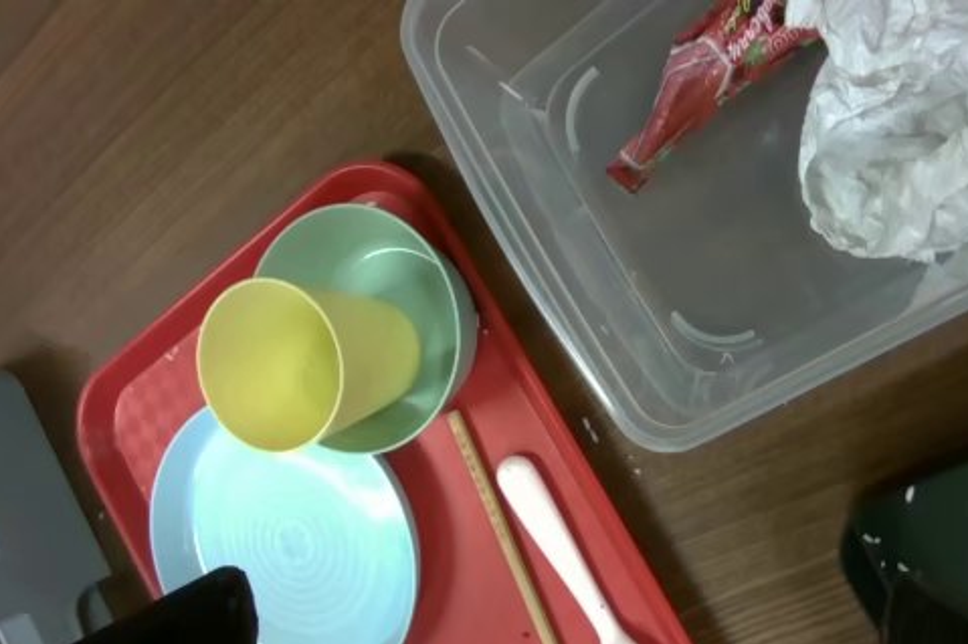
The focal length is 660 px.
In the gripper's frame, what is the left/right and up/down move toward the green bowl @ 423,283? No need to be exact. In the tool frame, pointing the fingers straight at the green bowl @ 423,283 calls for a shift of 8 cm to the left and 3 cm down.
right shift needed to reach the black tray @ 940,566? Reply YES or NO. YES.
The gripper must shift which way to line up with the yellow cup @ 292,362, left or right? left
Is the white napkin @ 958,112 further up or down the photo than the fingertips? The white napkin @ 958,112 is further up in the photo.
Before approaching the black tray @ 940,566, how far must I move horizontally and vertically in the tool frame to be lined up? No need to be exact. The alignment correction needed for the black tray @ 940,566 in the gripper's own frame is 16 cm to the right and 13 cm down.
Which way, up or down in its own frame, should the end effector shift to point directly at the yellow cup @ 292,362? In the gripper's own frame, pointing straight at the yellow cup @ 292,362 requires the gripper to move down.
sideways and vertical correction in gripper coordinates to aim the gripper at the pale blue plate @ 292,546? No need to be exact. Move 17 cm to the left and 19 cm down.
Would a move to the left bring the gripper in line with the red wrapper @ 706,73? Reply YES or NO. NO.
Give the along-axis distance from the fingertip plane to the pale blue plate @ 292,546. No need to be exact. 24 cm from the fingertips.
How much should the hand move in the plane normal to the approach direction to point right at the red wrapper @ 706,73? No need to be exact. To center the red wrapper @ 706,73 on the tool axis, the gripper moves 6 cm to the right and 7 cm up.
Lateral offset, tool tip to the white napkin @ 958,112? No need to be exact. Close to 15 cm to the right.
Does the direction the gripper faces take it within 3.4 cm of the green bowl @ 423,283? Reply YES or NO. NO.
